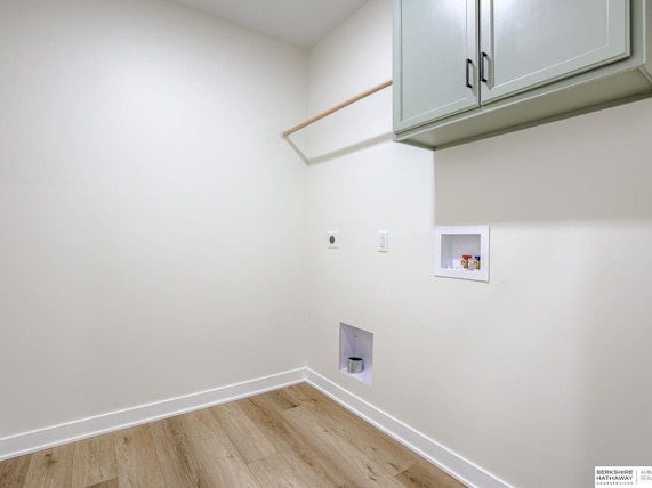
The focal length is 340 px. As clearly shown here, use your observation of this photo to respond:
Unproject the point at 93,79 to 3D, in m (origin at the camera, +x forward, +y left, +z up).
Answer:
(1.88, 1.32, 0.94)

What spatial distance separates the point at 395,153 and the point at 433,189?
349 millimetres

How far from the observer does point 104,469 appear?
165 cm

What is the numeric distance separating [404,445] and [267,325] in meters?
1.21

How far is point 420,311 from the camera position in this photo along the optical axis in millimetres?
1854

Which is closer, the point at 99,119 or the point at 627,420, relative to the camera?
the point at 627,420

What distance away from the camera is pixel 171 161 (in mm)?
2143

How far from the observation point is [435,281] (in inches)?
70.0

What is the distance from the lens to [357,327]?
228cm

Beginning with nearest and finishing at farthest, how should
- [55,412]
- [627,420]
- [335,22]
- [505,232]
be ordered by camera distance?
[627,420] → [505,232] → [55,412] → [335,22]

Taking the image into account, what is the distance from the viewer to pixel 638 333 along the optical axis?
1.16 m

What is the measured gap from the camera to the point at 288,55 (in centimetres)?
265

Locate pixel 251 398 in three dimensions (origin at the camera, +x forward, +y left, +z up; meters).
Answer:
(2.42, 0.53, -1.11)

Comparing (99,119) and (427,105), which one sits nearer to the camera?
(427,105)

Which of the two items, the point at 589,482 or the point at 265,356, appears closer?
the point at 589,482

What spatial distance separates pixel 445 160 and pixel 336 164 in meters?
0.90

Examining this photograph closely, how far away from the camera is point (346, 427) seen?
2075mm

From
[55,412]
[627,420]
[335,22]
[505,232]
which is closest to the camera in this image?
[627,420]

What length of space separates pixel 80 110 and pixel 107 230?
2.25ft

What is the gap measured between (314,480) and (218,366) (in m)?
1.04

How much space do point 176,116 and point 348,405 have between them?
7.25 feet

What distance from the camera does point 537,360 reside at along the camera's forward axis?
140 cm

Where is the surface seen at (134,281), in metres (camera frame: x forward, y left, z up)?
(2.03, 1.17, -0.23)
